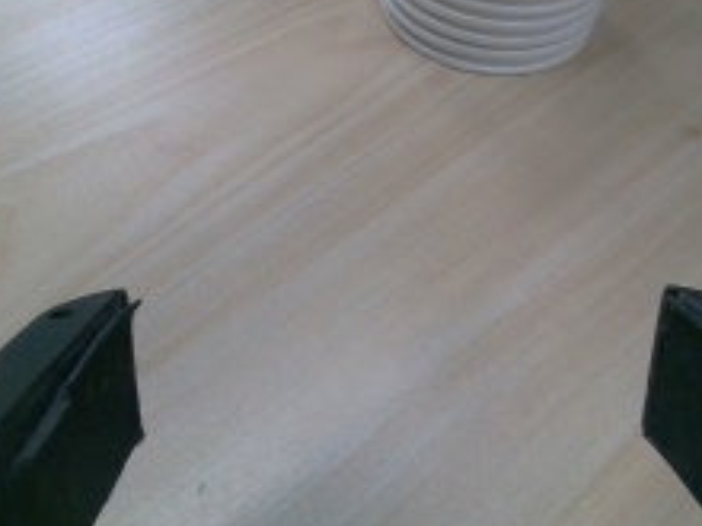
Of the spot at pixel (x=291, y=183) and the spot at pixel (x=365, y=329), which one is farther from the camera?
the spot at pixel (x=291, y=183)
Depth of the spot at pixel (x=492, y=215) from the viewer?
19.0 centimeters
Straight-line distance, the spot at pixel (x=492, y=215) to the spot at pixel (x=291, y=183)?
5.6 centimeters
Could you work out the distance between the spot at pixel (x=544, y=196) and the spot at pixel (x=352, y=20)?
9.2 centimeters
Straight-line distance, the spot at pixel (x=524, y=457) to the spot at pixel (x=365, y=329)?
4.6 centimeters
